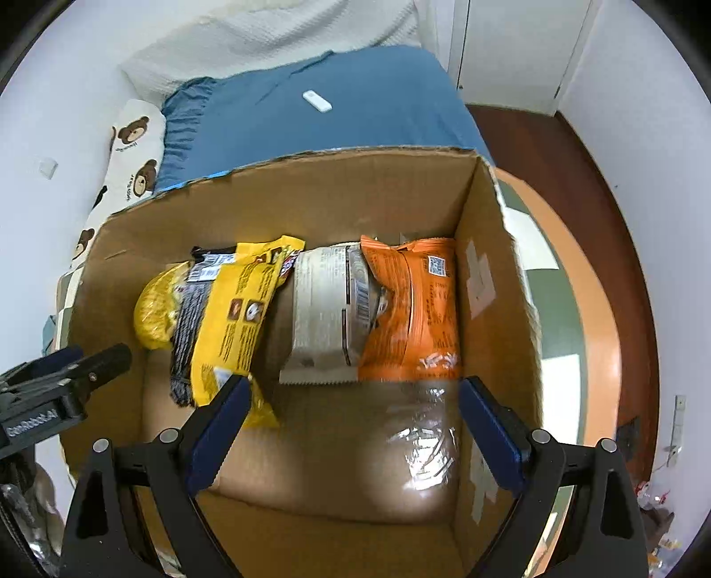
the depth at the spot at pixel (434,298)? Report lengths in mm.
About 180 mm
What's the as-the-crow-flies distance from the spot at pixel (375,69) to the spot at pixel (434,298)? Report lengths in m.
About 1.038 m
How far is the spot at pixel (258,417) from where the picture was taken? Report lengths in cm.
About 17.4 cm
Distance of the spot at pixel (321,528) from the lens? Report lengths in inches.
About 5.8 in
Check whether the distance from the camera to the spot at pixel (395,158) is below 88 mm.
No
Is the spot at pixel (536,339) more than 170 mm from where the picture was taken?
No
